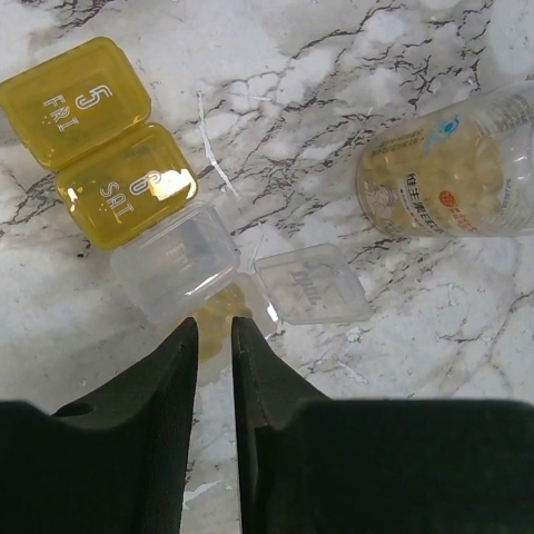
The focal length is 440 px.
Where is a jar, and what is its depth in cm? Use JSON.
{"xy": [493, 164], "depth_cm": 13.1}
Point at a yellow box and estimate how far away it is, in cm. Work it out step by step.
Position in the image: (82, 97)
Edge pixels: (17, 134), (132, 67)
Span in the image = sqrt((132 - 17)**2 + (134 - 67)**2) = 133 px
True span ~ 4.1 cm
Distance = focal length * true span / span in the image = 440 * 4.1 / 133 = 13.6 cm
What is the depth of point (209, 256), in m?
0.15
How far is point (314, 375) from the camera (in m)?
0.19
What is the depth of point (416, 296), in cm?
20.9
